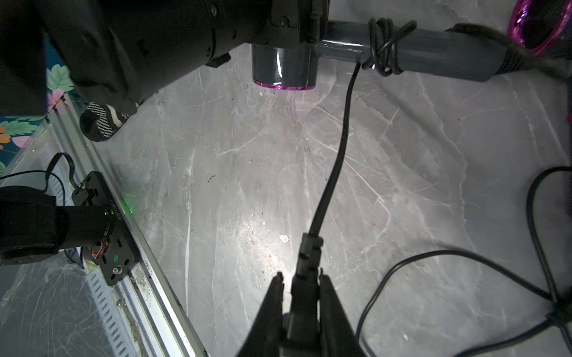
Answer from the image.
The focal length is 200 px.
Measured from the camera, the farther of the surface at (352, 124) and the surface at (136, 275) is the surface at (136, 275).
In this image, the depth of the surface at (515, 307) is roughly 20.8 centimetres.
Of the surface at (409, 344) and the surface at (203, 330), the camera is closer to the surface at (409, 344).
The camera is separated from the surface at (261, 219) by 29.6 centimetres.
Looking through the camera, the surface at (528, 106) is about 22.9 centimetres away.
